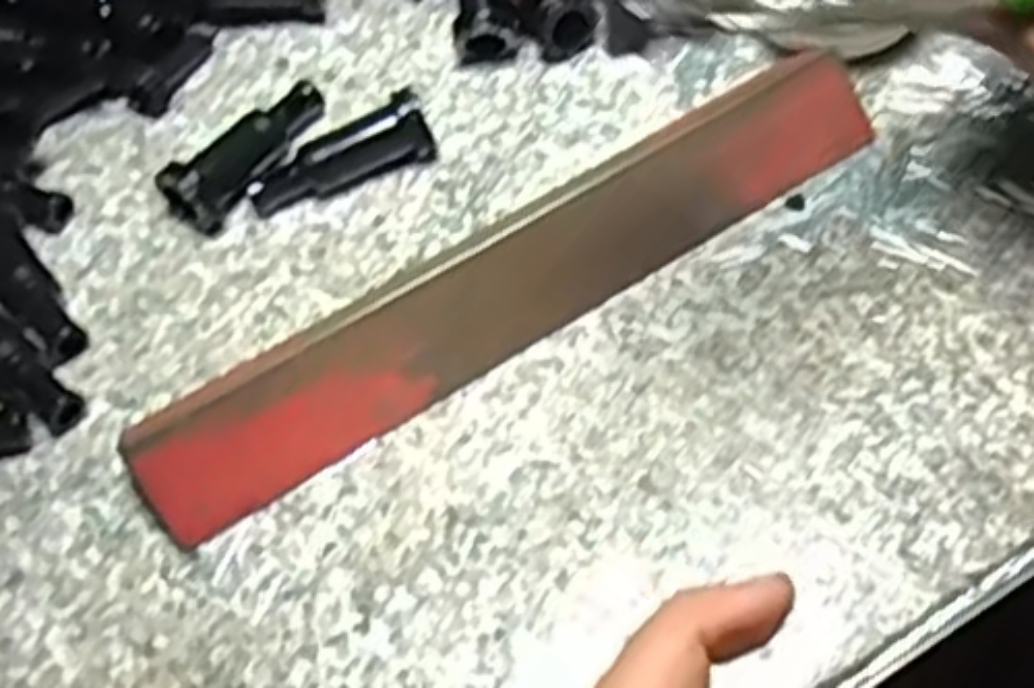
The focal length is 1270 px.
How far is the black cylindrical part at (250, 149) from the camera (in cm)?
44.2
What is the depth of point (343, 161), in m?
0.431
